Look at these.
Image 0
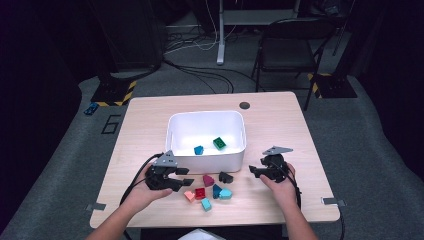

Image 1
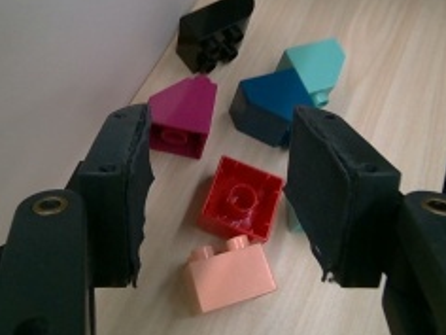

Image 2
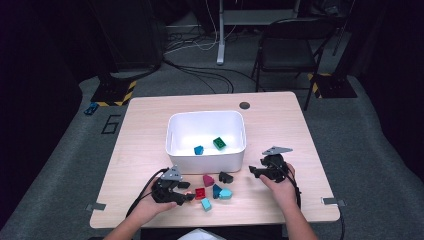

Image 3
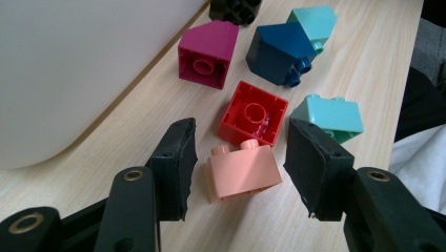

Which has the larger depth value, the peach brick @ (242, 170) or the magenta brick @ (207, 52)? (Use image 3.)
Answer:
The magenta brick
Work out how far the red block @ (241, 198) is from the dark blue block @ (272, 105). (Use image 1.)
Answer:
1.9 inches
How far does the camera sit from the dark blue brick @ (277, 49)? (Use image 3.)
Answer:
5.6 inches
